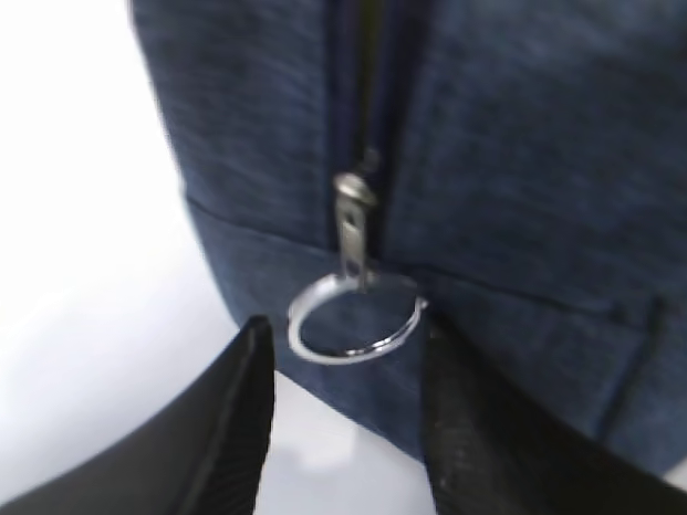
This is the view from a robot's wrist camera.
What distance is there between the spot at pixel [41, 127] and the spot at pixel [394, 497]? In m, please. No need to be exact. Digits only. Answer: 0.31
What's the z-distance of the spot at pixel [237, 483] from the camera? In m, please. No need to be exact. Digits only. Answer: 0.09
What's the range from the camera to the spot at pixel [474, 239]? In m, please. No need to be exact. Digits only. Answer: 0.09
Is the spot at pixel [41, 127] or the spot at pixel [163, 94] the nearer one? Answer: spot at pixel [163, 94]
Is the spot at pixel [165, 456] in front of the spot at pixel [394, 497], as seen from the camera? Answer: Yes.
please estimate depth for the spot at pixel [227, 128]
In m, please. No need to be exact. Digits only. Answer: 0.10
